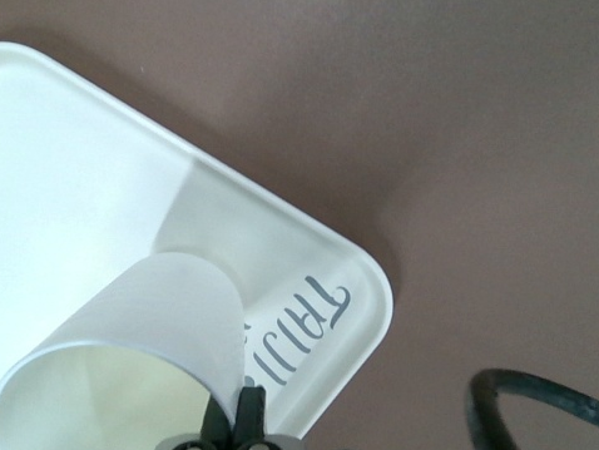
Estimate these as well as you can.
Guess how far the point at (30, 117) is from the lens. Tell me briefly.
20.7 centimeters, roughly.
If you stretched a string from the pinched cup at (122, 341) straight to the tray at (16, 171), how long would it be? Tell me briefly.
That's roughly 13.1 centimeters.
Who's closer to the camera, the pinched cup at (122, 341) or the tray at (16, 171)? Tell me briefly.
The nearer one is the pinched cup.
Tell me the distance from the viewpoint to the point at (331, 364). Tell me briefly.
The depth is 23.4 centimeters.
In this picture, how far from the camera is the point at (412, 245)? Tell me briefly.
The depth is 22.1 centimeters.
